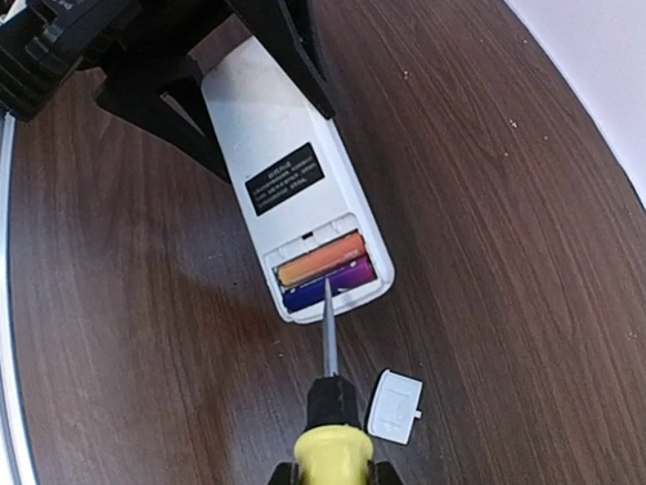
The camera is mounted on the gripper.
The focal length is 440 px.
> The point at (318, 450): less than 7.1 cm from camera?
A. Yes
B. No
B
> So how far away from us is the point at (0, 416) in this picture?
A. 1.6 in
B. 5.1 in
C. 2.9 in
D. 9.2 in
D
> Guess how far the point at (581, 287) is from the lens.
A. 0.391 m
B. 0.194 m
A
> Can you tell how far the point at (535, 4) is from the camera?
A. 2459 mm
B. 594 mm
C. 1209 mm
B
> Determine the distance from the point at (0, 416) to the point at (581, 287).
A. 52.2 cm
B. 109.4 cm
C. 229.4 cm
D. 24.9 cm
A
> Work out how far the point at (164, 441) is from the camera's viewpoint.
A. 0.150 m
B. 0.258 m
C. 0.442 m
B
